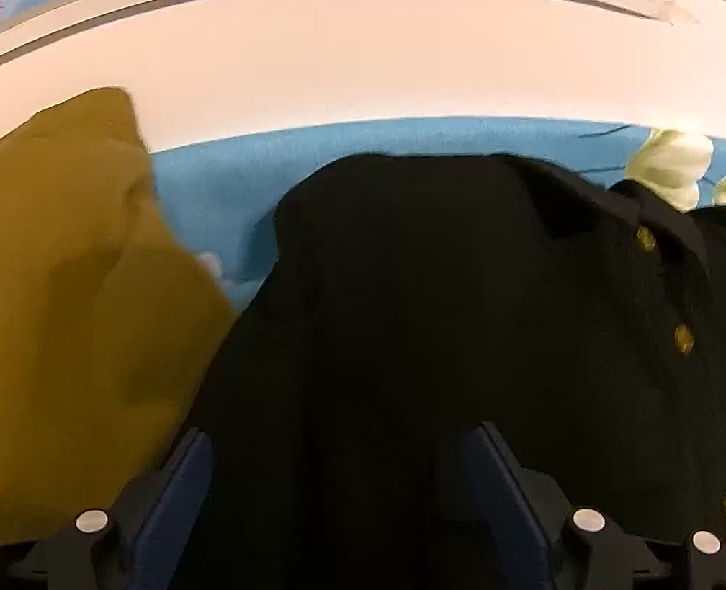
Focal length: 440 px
Operator: Please report the distance between the lens and the surface at x=222, y=167. Report lengths in centimeters.
Robot: 22.5 cm or so.
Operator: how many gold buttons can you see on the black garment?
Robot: Two
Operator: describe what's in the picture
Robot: A black garment with gold buttons lies next to a mustard-brown cloth on a blue floral surface, with dark gripper fingers at the bottom edge.
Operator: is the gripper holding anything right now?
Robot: Doesn't look like it, fingers are open over black fabric
Operator: depth from camera for the blue flowered tablecloth seen at x=207, y=199
Report lengths in centimeters.
Robot: It's 22.8 cm away.
Operator: What is the depth value of the surface at x=482, y=340 in centimeters?
Robot: About 16.8 cm from the camera.
